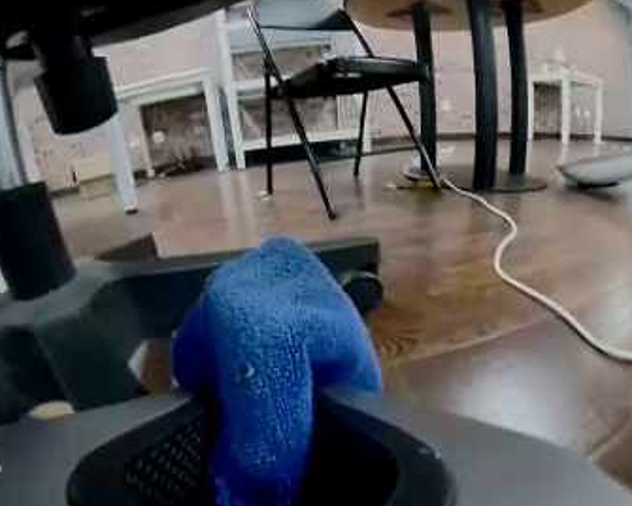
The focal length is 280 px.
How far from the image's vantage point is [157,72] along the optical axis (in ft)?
6.64

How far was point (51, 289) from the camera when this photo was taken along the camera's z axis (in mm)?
133

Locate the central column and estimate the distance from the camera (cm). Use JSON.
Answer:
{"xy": [25, 236], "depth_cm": 11.5}

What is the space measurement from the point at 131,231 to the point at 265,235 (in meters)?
0.51

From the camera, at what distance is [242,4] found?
1.90 metres

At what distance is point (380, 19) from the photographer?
1072 mm

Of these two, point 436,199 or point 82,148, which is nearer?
point 436,199

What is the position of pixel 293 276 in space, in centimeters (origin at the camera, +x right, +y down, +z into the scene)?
(-0.9, 0.9, 11.1)

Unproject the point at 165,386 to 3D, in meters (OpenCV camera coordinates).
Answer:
(-0.161, 0.150, 0.269)

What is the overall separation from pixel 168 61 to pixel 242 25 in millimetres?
925

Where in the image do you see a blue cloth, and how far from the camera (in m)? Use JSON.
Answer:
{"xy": [261, 350], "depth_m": 0.087}

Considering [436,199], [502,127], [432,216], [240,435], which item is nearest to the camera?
[240,435]

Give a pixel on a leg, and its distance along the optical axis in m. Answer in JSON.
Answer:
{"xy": [151, 282], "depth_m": 0.184}

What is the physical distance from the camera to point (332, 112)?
8.119ft

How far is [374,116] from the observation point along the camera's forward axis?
8.388ft

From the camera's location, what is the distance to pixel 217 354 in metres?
0.09

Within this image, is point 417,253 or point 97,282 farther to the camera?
point 417,253

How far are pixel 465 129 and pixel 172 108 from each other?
2930 mm

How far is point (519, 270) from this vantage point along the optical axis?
1.466 ft

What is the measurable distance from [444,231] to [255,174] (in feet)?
4.04
